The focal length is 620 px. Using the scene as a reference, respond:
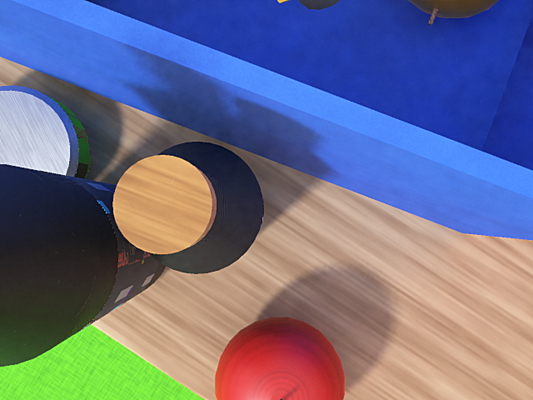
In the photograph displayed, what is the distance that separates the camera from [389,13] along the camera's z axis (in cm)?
41.8

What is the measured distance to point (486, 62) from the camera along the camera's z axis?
41.7 cm

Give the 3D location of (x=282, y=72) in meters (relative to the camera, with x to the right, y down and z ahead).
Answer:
(0.011, -0.086, 0.417)

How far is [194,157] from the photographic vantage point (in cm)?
25.3

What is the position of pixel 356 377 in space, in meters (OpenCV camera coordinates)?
(0.061, 0.119, 0.415)

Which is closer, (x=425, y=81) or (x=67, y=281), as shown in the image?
(x=67, y=281)

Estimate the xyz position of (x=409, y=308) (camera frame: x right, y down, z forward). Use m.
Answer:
(0.096, 0.073, 0.416)

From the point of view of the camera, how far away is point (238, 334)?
1.228 ft

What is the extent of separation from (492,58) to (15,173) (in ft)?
1.055

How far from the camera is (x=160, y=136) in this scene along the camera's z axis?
0.419 m

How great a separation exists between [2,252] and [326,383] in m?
0.215

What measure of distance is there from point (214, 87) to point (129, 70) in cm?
5.4

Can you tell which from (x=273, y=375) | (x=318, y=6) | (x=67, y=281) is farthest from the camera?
(x=273, y=375)

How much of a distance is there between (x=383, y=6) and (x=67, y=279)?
29.6cm

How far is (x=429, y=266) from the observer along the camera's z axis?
417mm

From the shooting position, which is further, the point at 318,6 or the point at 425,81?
the point at 425,81

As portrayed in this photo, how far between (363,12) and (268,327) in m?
0.218

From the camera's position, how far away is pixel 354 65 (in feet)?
1.367

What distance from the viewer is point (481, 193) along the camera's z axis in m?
0.226

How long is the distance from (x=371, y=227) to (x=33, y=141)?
0.225 meters

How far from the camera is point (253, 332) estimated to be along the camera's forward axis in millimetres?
366

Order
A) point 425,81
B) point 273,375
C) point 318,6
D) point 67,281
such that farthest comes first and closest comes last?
point 425,81 > point 273,375 > point 318,6 > point 67,281

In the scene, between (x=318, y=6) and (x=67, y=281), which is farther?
(x=318, y=6)
